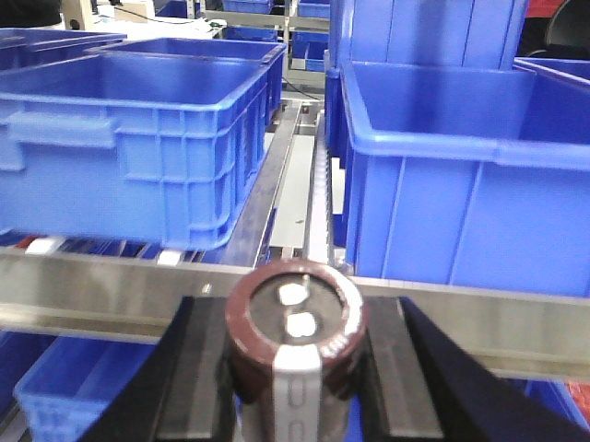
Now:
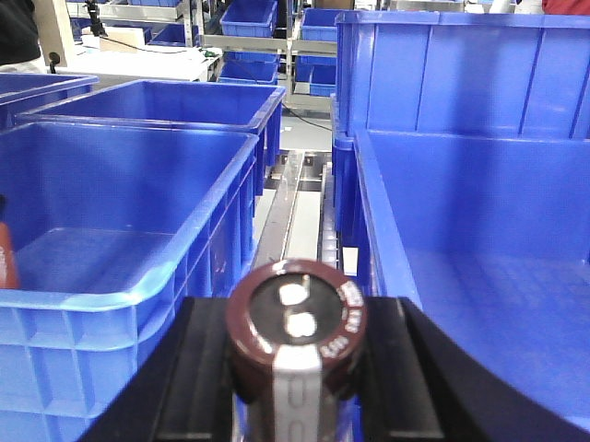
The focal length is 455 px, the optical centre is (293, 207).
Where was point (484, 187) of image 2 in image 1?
[436, 106]
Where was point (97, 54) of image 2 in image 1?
[112, 23]
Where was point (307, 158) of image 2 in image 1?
[304, 107]
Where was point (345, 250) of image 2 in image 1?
[333, 160]
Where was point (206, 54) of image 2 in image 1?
[212, 25]
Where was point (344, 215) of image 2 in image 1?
[332, 134]
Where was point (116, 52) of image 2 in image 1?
[129, 21]
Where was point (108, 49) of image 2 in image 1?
[121, 18]
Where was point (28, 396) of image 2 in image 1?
[153, 168]
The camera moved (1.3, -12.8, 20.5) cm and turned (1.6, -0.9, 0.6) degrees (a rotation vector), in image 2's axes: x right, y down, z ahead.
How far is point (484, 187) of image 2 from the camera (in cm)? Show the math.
Same point in image 1: (436, 106)
Lens distortion: small
Without the rotation = (436, 106) rotated by (-1.6, 0.9, -0.6) degrees = (442, 117)
Parallax in y = 117 - 187 = -70 px
Pixels from centre = 117 - 207 = -90 px
Depth = (focal length * move down - pixels from centre * move ahead) / parallax = (455 * (-12.8) - (-90) * 20.5) / (-70) = (-5824 - (-1845)) / (-70) = -3979 / (-70) = 56.8 cm
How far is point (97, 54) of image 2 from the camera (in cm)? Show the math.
Same point in image 1: (112, 23)
Lens distortion: small
Without the rotation = (112, 23) rotated by (-1.6, 0.9, -0.6) degrees = (120, 41)
Parallax in x = 120 - 97 = 23 px
Pixels from centre = 120 - 293 = -173 px
Depth = (focal length * move right - pixels from centre * move ahead) / parallax = (455 * 1.3 - (-173) * 20.5) / 23 = (591.5 - (-3546.5)) / 23 = 4138 / 23 = 179.9 cm
